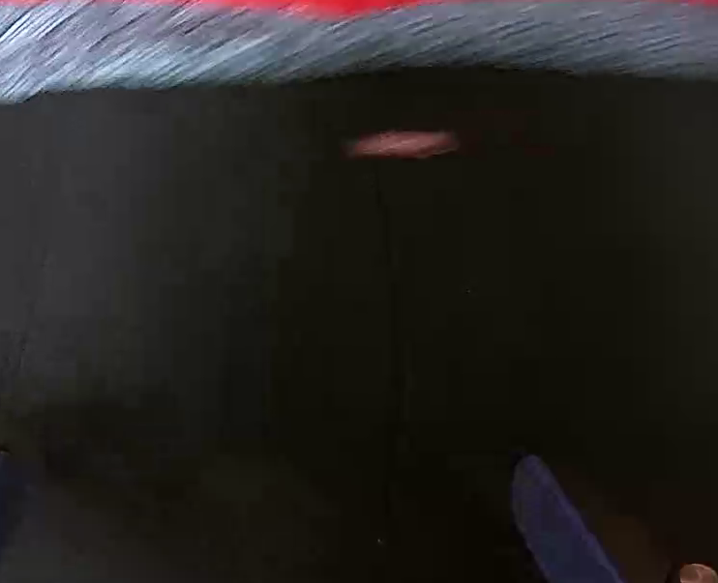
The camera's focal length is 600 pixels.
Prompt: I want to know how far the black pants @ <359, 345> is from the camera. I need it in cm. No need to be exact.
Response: 14 cm

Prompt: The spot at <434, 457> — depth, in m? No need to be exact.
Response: 0.13 m

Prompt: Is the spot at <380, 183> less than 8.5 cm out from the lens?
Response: no

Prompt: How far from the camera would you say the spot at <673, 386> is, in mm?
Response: 144 mm

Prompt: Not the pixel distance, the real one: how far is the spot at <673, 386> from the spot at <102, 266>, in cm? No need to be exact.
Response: 15 cm

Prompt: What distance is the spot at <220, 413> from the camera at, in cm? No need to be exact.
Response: 14 cm

